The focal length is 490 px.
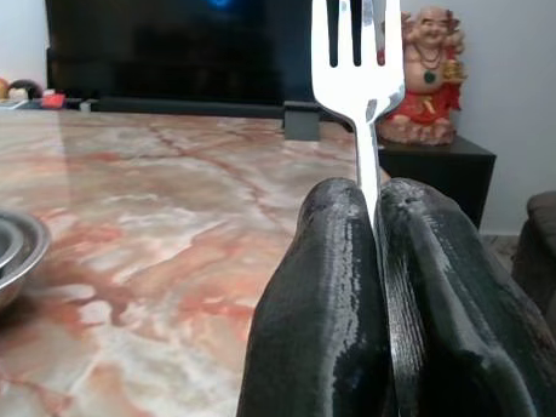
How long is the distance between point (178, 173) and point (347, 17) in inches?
22.33

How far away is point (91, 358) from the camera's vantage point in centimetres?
30.3

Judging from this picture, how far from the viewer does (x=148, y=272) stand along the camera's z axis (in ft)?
1.33

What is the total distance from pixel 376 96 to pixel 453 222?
5.1 cm

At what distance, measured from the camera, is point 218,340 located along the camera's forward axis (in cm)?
32.4

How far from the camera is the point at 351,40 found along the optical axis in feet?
0.40

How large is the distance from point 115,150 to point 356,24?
696 mm

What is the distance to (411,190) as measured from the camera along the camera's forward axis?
8.4 cm

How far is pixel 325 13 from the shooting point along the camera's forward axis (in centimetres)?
12.7

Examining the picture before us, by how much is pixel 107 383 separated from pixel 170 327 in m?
0.06

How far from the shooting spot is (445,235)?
0.228 feet

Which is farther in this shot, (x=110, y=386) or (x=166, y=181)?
(x=166, y=181)

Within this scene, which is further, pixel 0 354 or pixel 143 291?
pixel 143 291

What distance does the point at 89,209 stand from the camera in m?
0.53

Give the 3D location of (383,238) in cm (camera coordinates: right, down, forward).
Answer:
(1.8, 0.5, 8.2)

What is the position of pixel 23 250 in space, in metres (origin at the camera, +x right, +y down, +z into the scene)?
(-0.174, 0.029, 0.340)

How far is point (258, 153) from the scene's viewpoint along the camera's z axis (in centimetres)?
78.8

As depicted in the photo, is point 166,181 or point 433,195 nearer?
point 433,195

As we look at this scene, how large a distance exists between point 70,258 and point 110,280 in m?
0.06

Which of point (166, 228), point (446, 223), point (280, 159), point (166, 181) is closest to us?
point (446, 223)

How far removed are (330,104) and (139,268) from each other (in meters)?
0.33

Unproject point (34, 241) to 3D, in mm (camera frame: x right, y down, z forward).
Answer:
(-172, 24, 351)

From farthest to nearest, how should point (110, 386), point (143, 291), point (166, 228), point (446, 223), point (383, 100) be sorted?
1. point (166, 228)
2. point (143, 291)
3. point (110, 386)
4. point (383, 100)
5. point (446, 223)
